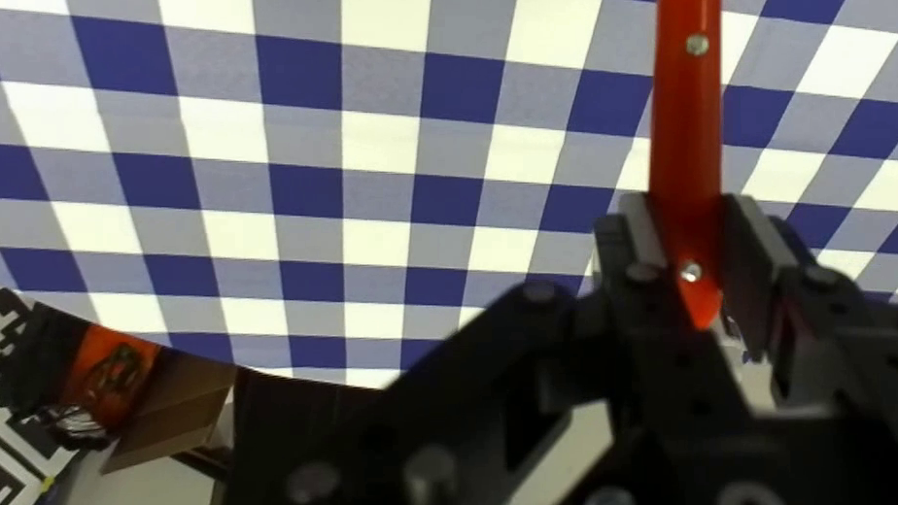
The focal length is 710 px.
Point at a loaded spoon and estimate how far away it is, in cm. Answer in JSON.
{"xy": [685, 71], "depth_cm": 15.8}
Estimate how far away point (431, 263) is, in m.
0.471
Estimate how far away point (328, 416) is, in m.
1.286
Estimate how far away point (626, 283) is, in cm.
12.8
